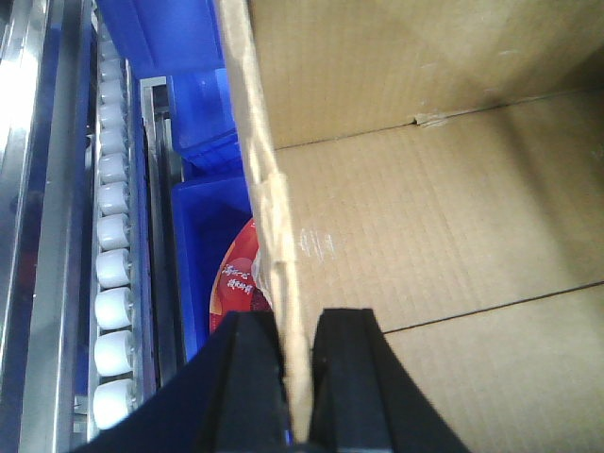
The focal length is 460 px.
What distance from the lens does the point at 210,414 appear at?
0.069 meters

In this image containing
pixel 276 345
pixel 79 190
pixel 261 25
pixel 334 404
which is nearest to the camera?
pixel 334 404

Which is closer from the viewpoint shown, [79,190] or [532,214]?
[532,214]

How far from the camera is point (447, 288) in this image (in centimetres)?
29.7

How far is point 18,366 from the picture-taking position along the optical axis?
32.0 cm

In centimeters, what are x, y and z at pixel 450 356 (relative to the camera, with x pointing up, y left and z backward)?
(-9.0, -9.6, -28.1)

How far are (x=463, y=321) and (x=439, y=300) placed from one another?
18mm

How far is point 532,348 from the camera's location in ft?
0.932

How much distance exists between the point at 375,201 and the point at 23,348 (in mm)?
265

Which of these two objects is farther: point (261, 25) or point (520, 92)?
point (520, 92)

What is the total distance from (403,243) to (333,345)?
0.227 meters

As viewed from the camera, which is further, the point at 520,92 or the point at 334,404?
the point at 520,92

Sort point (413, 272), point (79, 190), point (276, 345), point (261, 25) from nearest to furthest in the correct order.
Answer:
point (276, 345) → point (261, 25) → point (413, 272) → point (79, 190)

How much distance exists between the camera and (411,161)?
33.5 cm

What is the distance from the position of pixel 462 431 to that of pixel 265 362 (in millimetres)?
226

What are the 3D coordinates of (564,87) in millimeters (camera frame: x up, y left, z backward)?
(89, -206, -351)

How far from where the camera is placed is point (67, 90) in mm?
490

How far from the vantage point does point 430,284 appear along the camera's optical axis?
29.8cm

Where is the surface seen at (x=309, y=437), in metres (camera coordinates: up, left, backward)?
(-0.044, -0.004, -0.088)

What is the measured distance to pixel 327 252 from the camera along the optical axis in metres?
0.304

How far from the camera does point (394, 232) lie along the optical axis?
0.311m

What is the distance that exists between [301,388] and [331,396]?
0.015 metres

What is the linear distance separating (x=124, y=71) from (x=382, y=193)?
1.148ft
